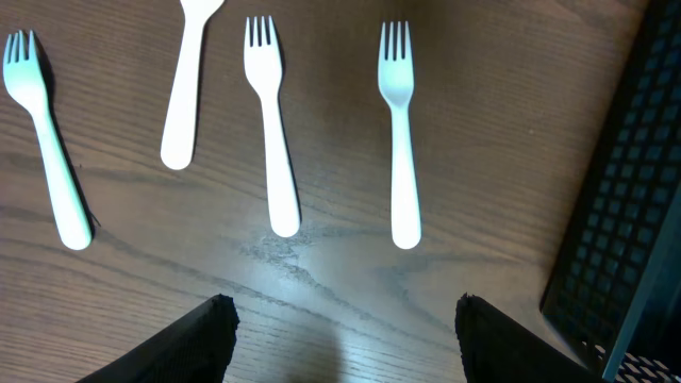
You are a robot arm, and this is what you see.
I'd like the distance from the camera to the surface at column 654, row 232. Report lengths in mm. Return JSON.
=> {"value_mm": 187}
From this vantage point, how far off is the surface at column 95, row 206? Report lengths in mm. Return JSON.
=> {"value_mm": 259}
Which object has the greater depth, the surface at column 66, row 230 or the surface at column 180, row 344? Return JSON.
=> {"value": "surface at column 66, row 230"}
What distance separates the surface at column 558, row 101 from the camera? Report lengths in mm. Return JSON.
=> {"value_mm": 254}
